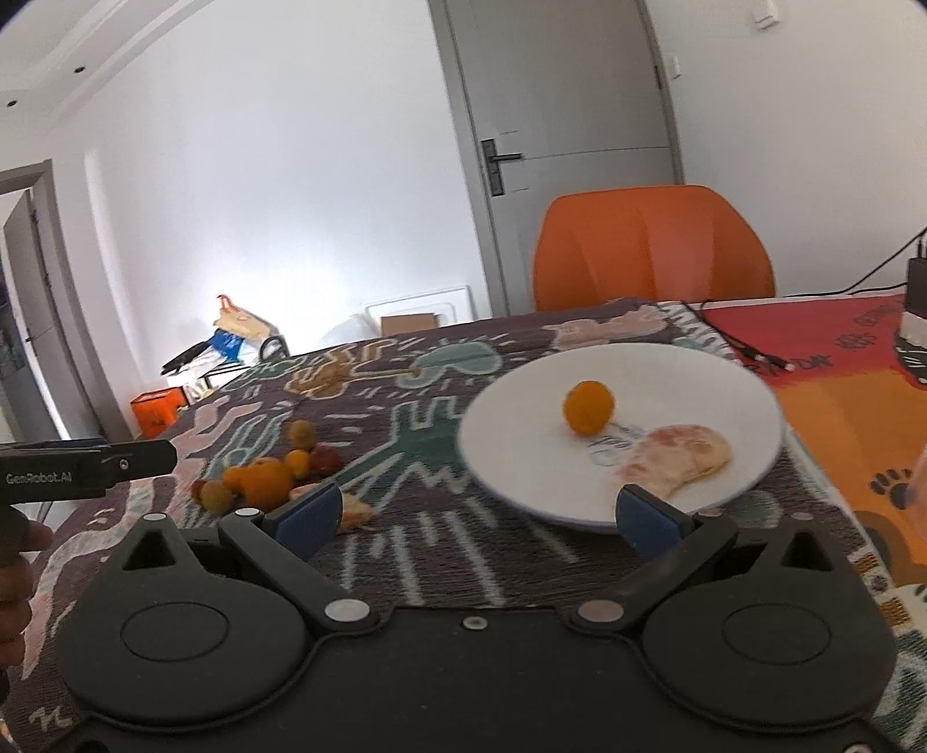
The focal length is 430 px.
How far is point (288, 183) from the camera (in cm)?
164.9
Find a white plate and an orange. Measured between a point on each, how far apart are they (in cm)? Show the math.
White plate: at (516, 443), depth ≈ 28.7 cm
Orange: at (590, 401), depth ≈ 28.1 cm
Gap across the image ≈ 5.7 cm
Depth gap = 28.7 − 28.1 = 0.6 cm
Total distance = √(gap across the image² + depth gap²) = √(5.7² + 0.6²) = 5.7 cm
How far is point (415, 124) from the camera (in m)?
1.51
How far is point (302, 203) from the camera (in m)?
1.68
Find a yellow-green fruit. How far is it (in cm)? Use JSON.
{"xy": [217, 497], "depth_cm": 28.6}
